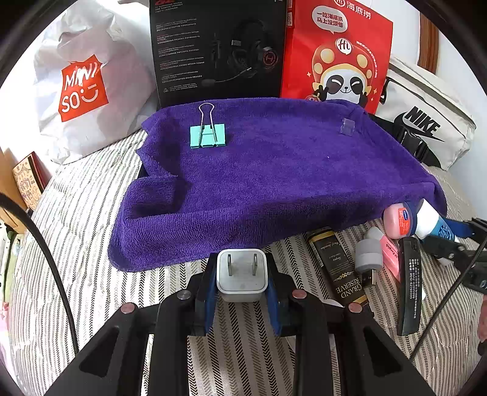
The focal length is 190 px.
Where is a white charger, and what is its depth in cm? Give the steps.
Location: (241, 276)
Edges: (216, 275), (268, 275)
Span in pixels = 268 - 216 = 52 px
True span ≈ 2.7 cm
Depth = focal length * true span / span in pixels = 190 * 2.7 / 52 = 9.9 cm
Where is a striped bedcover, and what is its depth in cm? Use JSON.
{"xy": [91, 259], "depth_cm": 12.1}
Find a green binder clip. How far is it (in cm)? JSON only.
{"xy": [208, 136], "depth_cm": 20.1}
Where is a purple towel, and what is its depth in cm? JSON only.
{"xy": [274, 171], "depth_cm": 17.9}
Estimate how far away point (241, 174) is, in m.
0.176
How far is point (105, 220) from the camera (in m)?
0.146
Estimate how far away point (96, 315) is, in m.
0.092
